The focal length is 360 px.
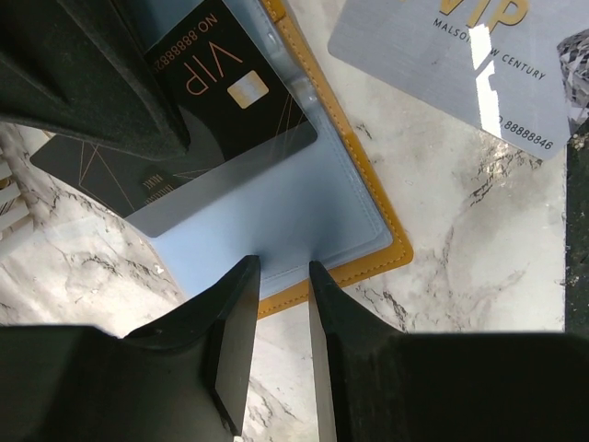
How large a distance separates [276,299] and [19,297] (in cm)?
15.4

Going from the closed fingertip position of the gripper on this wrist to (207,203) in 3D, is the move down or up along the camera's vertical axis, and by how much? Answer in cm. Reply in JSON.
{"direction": "up", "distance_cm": 2.8}

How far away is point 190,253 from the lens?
0.157m

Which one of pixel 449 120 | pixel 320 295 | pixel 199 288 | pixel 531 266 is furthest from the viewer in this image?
pixel 199 288

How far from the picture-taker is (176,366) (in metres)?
0.051

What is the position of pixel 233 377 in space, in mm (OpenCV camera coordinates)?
(-17, 40, 94)

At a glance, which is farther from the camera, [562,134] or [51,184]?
[51,184]

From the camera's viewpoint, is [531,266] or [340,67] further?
[531,266]

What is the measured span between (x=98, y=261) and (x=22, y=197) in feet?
0.146

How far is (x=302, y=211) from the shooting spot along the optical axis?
0.141 metres

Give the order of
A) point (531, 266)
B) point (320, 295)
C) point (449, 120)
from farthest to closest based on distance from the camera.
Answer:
point (531, 266)
point (449, 120)
point (320, 295)

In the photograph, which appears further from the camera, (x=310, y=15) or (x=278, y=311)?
(x=278, y=311)

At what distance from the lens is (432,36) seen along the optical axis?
0.111 meters

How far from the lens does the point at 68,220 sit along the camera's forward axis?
0.560 feet

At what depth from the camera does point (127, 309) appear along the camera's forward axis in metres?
0.194

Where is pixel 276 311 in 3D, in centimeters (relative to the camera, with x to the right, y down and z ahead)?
(-1.0, 4.1, 17.3)

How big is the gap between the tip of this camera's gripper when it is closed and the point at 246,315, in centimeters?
3.9

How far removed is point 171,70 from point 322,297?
0.281ft

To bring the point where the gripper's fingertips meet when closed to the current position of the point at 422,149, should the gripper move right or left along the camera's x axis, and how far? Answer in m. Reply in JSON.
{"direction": "right", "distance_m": 0.051}

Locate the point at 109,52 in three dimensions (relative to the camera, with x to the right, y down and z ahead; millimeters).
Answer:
(-46, -43, 87)

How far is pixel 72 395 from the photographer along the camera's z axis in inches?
1.32

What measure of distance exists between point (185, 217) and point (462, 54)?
116 millimetres

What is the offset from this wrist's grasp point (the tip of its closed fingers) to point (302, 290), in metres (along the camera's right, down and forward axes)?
(0.009, 0.010, 0.013)

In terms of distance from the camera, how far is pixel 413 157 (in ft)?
0.428

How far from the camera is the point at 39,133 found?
0.150 m

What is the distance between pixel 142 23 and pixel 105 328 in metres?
0.166
